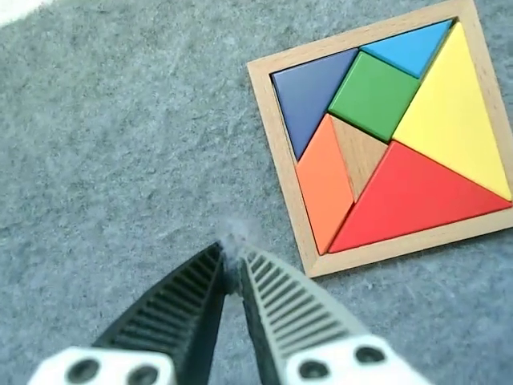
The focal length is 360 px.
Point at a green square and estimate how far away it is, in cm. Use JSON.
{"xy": [373, 91], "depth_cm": 18.6}
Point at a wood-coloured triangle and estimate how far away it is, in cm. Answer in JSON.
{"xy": [360, 153], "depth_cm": 18.7}
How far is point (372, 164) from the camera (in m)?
0.187
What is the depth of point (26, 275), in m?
0.217
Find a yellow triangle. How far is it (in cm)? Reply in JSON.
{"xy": [453, 120], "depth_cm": 18.3}
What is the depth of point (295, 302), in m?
0.094
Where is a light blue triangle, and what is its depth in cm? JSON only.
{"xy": [413, 44], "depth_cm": 18.5}
